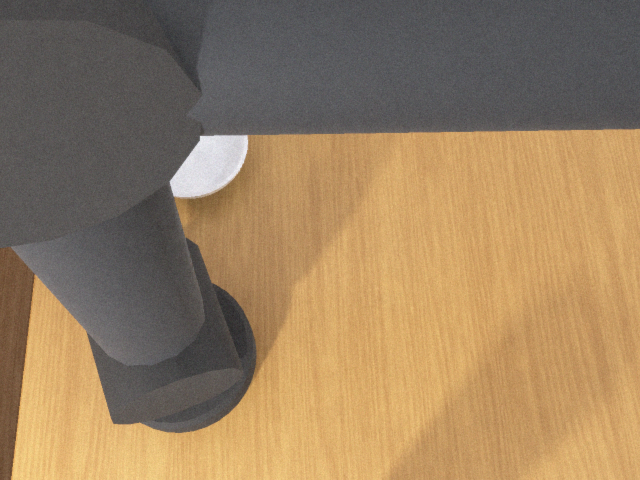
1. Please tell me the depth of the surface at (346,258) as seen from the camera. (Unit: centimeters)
57.3 centimetres
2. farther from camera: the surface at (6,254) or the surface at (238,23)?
the surface at (6,254)
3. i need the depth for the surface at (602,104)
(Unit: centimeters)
18.4 centimetres
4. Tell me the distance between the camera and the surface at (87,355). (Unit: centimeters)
54.4 centimetres
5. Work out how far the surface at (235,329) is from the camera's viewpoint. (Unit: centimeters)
51.5 centimetres
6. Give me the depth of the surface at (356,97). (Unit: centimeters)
17.2 centimetres
